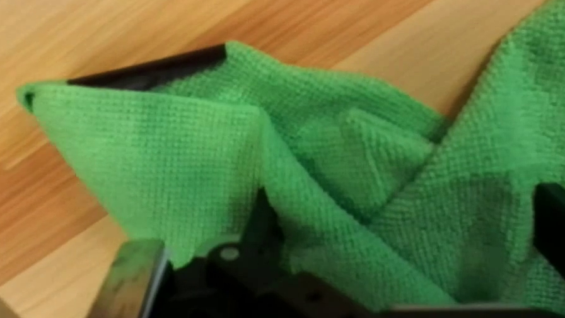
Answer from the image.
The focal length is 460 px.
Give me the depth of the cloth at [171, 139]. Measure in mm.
158 millimeters
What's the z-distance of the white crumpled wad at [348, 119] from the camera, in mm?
not in view
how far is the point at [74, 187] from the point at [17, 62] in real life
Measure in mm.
47 millimeters
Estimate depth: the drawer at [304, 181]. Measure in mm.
not found
